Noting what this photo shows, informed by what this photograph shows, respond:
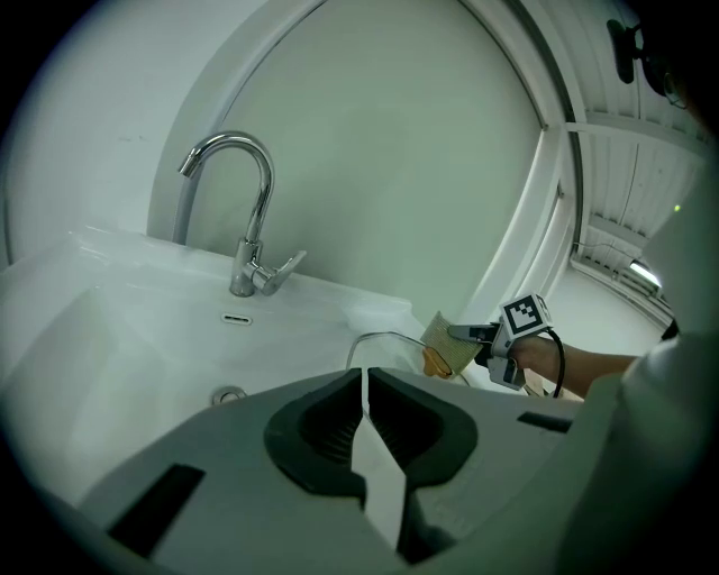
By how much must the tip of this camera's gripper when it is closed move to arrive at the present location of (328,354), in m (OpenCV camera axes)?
(-0.083, 0.104, 0.264)

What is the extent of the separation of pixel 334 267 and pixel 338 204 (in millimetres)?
213

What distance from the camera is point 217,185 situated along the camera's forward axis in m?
0.335

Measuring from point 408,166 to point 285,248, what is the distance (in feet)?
1.683

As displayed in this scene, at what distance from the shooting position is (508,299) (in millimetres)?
1041

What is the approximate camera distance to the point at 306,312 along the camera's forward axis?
36.7 centimetres

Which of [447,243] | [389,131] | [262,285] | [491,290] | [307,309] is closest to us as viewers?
[262,285]

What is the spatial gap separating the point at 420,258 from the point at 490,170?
0.669m

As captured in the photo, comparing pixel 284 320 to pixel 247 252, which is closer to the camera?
pixel 247 252

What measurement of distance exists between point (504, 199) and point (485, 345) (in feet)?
3.689

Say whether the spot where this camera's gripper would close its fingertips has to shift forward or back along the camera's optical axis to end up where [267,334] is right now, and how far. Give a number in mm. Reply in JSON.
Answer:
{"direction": "forward", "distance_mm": 193}

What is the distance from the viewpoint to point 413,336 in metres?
0.493

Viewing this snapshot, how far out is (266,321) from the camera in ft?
0.977

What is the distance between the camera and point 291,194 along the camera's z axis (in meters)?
0.432

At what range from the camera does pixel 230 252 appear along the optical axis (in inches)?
16.63

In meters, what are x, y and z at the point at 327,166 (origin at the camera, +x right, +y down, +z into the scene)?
(-0.098, -0.353, 0.435)

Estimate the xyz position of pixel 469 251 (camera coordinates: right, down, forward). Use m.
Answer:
(0.630, -0.207, 0.882)

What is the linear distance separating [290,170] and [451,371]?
0.615 meters

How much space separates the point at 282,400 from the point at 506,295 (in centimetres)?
142.7

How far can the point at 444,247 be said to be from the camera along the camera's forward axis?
77.8 centimetres

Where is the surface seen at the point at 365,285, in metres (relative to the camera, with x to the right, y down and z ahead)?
(0.019, -0.002, 0.685)

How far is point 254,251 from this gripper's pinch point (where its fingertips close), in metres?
0.282

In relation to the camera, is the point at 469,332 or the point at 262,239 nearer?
the point at 469,332

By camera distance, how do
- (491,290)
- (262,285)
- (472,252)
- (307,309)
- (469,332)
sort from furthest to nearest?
1. (491,290)
2. (472,252)
3. (307,309)
4. (469,332)
5. (262,285)

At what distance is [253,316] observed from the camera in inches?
11.13

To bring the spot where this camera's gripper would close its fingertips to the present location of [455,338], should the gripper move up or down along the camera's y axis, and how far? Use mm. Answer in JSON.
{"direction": "down", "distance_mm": 60}
